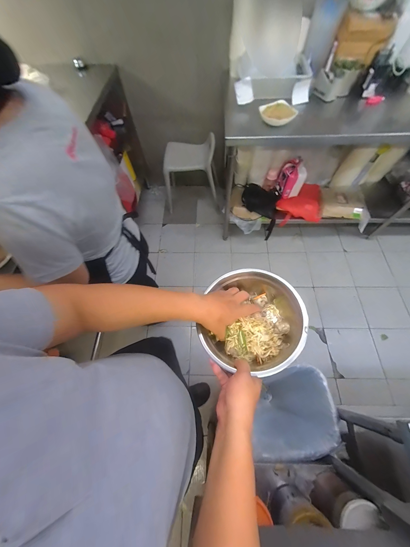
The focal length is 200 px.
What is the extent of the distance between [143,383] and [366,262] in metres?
1.95

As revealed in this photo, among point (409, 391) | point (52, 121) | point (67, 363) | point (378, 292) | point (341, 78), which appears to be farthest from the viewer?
point (378, 292)

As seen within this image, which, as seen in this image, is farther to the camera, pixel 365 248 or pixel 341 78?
pixel 365 248

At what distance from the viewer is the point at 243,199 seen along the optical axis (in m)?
1.50

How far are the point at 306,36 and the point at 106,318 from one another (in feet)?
5.73

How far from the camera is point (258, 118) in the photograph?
44.64 inches

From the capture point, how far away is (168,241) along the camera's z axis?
1754 millimetres

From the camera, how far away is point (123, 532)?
184 millimetres

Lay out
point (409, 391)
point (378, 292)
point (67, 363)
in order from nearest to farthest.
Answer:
point (67, 363) → point (409, 391) → point (378, 292)

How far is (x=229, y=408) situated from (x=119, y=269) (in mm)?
526

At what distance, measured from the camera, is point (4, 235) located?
0.35m

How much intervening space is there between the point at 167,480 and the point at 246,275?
0.38m

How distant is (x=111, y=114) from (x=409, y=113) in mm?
1958

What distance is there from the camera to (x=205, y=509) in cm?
27.0

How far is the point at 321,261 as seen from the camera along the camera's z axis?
1.64 meters

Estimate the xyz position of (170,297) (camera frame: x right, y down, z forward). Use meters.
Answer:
(-0.068, 0.048, 0.398)

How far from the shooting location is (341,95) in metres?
1.10

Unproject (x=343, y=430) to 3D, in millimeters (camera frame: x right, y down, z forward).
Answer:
(645, 730, 929)

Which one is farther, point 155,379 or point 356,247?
point 356,247

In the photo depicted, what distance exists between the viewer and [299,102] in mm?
1094

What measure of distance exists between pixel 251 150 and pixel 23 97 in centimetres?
139.5

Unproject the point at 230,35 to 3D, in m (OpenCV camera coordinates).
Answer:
(0.147, -1.363, 1.144)

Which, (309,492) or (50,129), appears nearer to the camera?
(50,129)
